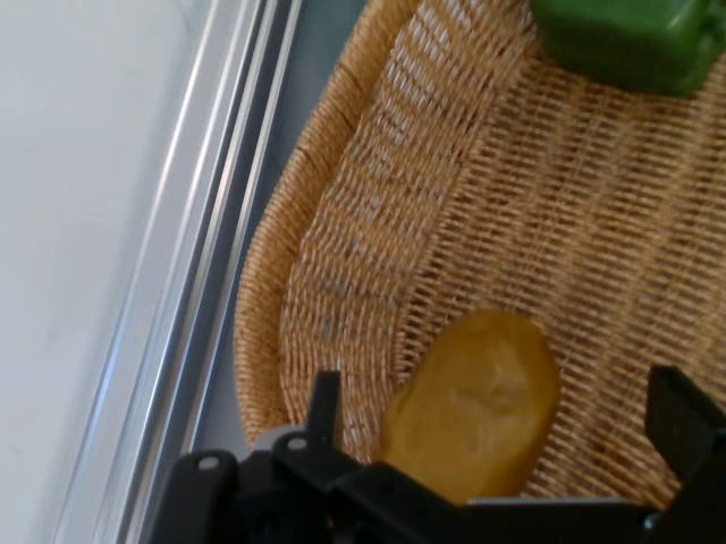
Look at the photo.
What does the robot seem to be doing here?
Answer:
Reaching to pick something up
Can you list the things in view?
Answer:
A woven basket, a yellow-brown lumpy object, a shiny green object, a black gripper, and metal rails beside a pale surface.
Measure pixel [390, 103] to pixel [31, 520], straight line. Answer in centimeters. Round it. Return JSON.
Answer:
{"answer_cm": 33}
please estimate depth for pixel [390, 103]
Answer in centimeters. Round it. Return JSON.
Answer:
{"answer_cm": 33}
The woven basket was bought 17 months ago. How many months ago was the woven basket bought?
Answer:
17 months ago
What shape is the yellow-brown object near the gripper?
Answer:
A rounded, lumpy oval
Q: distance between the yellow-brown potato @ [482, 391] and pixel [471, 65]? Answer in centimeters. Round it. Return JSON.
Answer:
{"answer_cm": 17}
